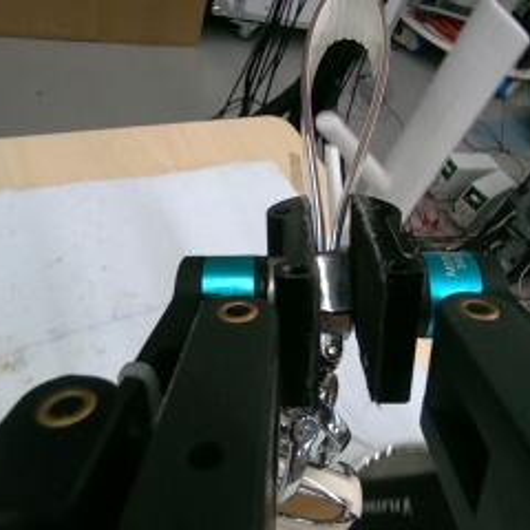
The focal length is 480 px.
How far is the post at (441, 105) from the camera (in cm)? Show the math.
Physical size ~ 1.9 cm
Edge pixels: (424, 95), (471, 123)
Size in pixels = sqrt((471 - 424)**2 + (123 - 95)**2) = 55 px
Distance from the camera = focal length * physical size / size in pixels = 480 * 1.9 / 55 = 16.6 cm
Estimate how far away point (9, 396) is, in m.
0.274
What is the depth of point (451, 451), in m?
0.075
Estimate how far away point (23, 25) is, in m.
1.580
